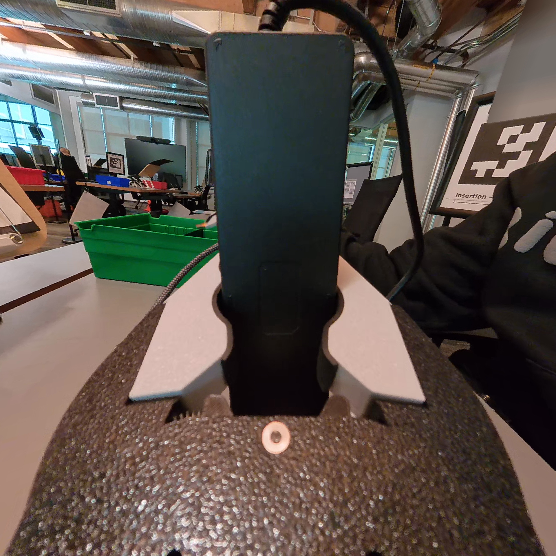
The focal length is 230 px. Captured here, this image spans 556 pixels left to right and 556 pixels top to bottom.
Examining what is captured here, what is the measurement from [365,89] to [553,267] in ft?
16.506

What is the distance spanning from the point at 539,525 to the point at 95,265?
1.969 feet

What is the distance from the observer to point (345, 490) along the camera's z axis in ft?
0.141

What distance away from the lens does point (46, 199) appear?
13.183 feet

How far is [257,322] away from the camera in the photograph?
0.095 m

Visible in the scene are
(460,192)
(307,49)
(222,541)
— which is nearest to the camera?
(222,541)

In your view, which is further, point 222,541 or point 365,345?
point 365,345

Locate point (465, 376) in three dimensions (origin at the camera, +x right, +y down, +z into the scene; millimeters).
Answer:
(294, 155, 366)

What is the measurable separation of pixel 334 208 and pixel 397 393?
60mm

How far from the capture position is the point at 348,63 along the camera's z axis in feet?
0.226

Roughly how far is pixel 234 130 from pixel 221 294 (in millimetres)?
60

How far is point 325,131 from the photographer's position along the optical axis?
0.075 m

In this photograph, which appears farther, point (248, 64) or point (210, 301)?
point (210, 301)

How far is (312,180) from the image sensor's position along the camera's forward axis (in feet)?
0.260

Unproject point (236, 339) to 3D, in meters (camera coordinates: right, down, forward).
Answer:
(-0.018, 0.026, 0.098)

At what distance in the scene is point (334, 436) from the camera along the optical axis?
0.165 feet

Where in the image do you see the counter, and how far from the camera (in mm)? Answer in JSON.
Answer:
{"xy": [60, 325], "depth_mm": 294}

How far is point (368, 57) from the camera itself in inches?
108.87

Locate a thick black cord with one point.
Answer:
(403, 126)
